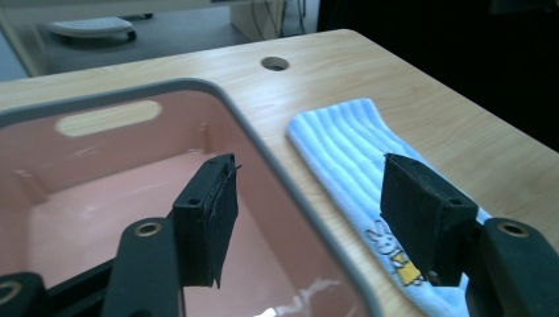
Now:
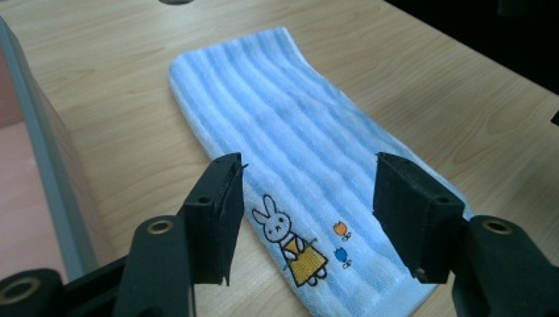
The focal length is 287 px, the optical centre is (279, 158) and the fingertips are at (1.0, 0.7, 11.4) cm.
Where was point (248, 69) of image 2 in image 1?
[346, 128]
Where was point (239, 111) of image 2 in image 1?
[345, 159]
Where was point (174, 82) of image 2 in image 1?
[296, 134]
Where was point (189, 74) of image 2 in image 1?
[307, 129]
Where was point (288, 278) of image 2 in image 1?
[395, 280]
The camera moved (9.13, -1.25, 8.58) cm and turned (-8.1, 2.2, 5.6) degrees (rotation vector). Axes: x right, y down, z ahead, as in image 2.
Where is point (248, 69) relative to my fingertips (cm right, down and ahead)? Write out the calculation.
In image 1: (346, 128)
Lens distortion: small
Without the rotation = (346, 128) rotated by (8.1, -2.2, -5.6) degrees = (331, 81)
Disparity in x = 331 - 248 = 83 px
Pixels from centre = 331 - 279 = 52 px
Depth = (focal length × move right - pixels from centre × move ahead) / disparity = (287 × 9.13 - 52 × 8.58) / 83 = (2620.31 - 446.16) / 83 = 2174.15 / 83 = 26.2 cm
Right of the camera = (x - centre x) × depth / focal length = (248 - 279) × 26.2 / 287 = -2.8 cm
Down from the camera = (y - centre y) × depth / focal length = (69 - 158) × 26.2 / 287 = -8.1 cm
Offset = (right, down, depth) - fingertips = (-2.8, -8.1, 26.2) - (1.0, 0.7, 11.4) = (-3.8, -8.8, 14.8) cm
Between the fingers? no
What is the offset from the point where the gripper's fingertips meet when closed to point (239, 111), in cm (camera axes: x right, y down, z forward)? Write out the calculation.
In image 1: (345, 159)
Lens distortion: small
Without the rotation = (345, 159) rotated by (8.1, -2.2, -5.6) degrees = (332, 112)
Disparity in x = 332 - 239 = 93 px
Pixels from centre = 332 - 279 = 53 px
Depth = (focal length × move right - pixels from centre × move ahead) / disparity = (287 × 9.13 - 53 × 8.58) / 93 = (2620.31 - 454.74) / 93 = 2165.57 / 93 = 23.3 cm
Right of the camera = (x - centre x) × depth / focal length = (239 - 279) × 23.3 / 287 = -3.2 cm
Down from the camera = (y - centre y) × depth / focal length = (111 - 158) × 23.3 / 287 = -3.8 cm
Offset = (right, down, depth) - fingertips = (-3.2, -3.8, 23.3) - (1.0, 0.7, 11.4) = (-4.2, -4.5, 11.9) cm
Between the fingers? no
